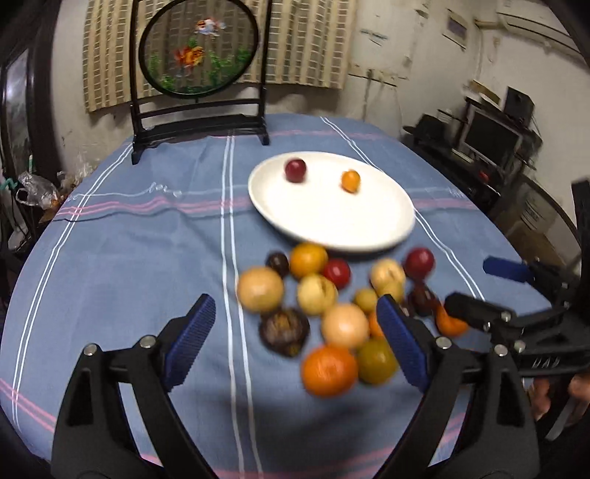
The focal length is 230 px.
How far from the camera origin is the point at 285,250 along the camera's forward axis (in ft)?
0.900

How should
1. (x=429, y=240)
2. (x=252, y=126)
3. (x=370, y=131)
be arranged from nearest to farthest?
(x=429, y=240) < (x=252, y=126) < (x=370, y=131)

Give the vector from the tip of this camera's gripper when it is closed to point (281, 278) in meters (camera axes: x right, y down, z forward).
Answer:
(-0.013, 0.008, 0.087)

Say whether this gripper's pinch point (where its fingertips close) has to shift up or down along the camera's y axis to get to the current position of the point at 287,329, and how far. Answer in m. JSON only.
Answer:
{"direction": "down", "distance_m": 0.044}

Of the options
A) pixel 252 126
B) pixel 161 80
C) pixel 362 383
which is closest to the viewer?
pixel 362 383

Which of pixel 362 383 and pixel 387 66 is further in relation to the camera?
pixel 387 66

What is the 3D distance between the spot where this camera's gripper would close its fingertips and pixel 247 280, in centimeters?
8.4

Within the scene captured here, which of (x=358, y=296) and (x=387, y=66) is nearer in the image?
(x=358, y=296)

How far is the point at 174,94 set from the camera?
42.2cm

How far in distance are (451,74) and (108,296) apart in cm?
192.6

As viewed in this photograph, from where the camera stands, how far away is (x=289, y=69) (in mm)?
911

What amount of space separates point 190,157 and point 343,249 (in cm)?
38.3

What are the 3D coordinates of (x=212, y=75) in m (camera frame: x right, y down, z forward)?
(-0.201, -0.389, 0.430)

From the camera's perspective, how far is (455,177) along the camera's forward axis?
901 millimetres

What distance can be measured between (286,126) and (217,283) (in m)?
0.546

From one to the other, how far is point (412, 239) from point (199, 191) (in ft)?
1.134

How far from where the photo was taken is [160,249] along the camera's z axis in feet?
0.797

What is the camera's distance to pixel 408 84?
42.39 inches

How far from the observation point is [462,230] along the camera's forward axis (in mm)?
331

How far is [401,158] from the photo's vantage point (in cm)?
51.6

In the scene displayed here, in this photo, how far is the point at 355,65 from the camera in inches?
38.70

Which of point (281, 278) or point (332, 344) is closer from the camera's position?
point (332, 344)

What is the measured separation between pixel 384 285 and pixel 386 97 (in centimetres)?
137.6

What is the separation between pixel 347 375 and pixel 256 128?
62.8 centimetres

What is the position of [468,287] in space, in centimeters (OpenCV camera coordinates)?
(23.9, 7.4, 23.9)

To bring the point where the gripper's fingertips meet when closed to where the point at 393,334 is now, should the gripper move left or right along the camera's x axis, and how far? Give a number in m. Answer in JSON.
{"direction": "right", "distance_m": 0.045}

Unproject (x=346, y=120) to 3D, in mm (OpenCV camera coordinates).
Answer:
(182, -401, 715)
